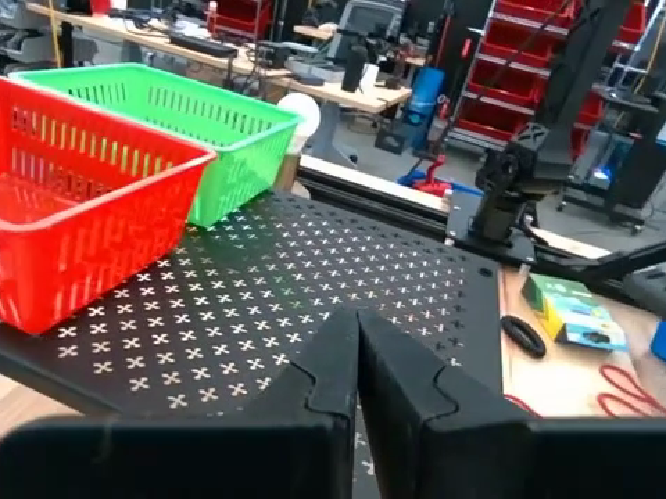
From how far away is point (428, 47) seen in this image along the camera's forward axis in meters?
3.76

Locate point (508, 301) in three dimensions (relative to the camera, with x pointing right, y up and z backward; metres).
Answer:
(0.211, -0.063, -0.550)

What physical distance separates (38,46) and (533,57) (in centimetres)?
353.2

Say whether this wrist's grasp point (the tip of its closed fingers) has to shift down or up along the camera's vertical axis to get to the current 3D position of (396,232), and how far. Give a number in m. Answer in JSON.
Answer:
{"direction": "up", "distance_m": 0.032}

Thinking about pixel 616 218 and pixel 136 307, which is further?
pixel 616 218

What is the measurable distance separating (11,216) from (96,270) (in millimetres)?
96

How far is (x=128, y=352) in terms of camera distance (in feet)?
0.56

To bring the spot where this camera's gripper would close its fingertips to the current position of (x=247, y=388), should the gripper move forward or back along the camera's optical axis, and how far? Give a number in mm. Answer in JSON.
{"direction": "forward", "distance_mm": 62}

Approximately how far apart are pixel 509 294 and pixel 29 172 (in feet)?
1.68

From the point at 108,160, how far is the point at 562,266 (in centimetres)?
58.2

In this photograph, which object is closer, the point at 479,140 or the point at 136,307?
the point at 136,307

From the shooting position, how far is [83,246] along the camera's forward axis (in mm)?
159

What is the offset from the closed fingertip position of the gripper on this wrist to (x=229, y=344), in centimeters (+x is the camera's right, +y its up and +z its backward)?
(-5.0, -2.0, -7.9)

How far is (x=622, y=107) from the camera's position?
3.37 m

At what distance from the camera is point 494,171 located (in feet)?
1.98

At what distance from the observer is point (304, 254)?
0.27 m

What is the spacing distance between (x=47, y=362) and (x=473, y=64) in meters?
4.05

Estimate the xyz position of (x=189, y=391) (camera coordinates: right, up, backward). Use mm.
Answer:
(-53, -53, -163)

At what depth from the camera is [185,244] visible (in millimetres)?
247

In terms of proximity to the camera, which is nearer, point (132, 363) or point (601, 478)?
point (601, 478)

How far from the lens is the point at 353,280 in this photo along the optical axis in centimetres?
25.5

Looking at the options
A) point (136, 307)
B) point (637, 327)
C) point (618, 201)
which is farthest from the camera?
point (618, 201)

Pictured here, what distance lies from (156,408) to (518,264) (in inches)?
22.06

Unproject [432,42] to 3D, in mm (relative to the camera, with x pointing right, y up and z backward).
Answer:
(823, 1734, -3788)

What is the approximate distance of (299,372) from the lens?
71 mm

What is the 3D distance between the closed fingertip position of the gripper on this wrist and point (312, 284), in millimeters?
133

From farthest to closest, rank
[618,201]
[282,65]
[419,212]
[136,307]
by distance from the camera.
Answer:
[618,201]
[282,65]
[419,212]
[136,307]
